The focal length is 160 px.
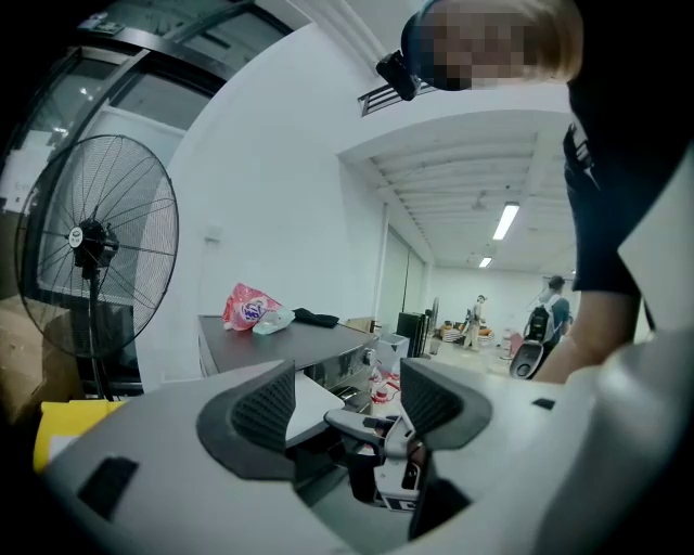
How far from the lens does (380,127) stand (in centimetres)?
119.7

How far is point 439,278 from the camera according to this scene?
480.8 centimetres

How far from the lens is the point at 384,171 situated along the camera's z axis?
6.619ft

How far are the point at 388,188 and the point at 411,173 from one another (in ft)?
1.340

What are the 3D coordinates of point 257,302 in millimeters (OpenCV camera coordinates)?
(-351, 96, 571)

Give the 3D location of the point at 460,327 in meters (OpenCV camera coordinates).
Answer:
(3.298, 1.494, 4.201)

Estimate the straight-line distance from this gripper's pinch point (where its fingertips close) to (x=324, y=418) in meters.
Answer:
0.182

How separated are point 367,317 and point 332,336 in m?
1.634

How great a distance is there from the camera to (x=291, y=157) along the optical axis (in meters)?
1.082

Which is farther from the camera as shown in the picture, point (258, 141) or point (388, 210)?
point (388, 210)

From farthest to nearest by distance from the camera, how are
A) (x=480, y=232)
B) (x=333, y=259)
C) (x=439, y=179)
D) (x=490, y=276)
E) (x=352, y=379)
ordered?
(x=490, y=276)
(x=480, y=232)
(x=439, y=179)
(x=333, y=259)
(x=352, y=379)

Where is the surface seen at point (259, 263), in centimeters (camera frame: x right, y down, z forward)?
(-60.1, -9.4, 101.0)

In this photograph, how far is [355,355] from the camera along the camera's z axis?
52.5 centimetres

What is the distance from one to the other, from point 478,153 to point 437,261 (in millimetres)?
4043

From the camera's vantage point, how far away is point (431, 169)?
5.742 feet

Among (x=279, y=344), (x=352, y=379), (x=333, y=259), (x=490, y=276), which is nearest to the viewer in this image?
(x=279, y=344)

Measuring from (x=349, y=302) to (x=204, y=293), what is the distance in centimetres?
140.1

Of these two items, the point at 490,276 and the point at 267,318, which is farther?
the point at 490,276

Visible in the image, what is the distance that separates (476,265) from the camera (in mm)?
4201

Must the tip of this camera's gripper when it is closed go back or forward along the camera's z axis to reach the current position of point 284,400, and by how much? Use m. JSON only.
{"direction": "back", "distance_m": 0.038}

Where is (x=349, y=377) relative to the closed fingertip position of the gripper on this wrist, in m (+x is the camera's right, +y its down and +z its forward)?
(-0.007, 0.283, 0.388)

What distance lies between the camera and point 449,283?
4.629 meters

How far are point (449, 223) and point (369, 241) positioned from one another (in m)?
2.106

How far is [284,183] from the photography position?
1079mm

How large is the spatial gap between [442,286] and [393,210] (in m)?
3.313

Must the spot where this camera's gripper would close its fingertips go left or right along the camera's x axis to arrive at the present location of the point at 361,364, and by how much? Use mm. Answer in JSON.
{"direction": "right", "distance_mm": 37}

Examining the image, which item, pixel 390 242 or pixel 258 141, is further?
pixel 390 242
